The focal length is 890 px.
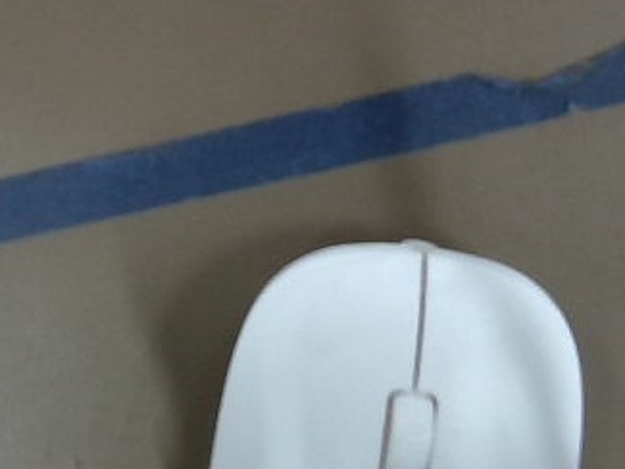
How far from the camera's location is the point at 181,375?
0.492 ft

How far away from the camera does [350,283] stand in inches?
5.21

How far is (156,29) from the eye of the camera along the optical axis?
0.441ft

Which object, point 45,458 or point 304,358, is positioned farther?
point 45,458

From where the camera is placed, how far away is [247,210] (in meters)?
0.142

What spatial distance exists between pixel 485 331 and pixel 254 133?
0.047 metres

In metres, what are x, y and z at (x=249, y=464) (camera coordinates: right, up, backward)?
(-0.010, -0.035, -0.135)

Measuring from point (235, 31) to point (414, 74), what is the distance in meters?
0.028

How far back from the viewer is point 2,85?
0.135 m

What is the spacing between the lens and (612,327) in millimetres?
151

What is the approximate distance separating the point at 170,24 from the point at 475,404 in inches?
2.89

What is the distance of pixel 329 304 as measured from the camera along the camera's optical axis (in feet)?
0.433

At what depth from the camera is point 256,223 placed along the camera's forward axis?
0.470 feet

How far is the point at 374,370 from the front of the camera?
133 millimetres

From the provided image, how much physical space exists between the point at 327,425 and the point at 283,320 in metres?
0.018

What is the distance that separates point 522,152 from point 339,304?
0.039 meters

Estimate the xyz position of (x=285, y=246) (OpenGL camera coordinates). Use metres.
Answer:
(-0.004, -0.002, -0.144)

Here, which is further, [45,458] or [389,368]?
[45,458]

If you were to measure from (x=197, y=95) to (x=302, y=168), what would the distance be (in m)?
0.020

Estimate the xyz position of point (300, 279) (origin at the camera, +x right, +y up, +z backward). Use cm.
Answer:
(-0.2, -0.7, -13.2)
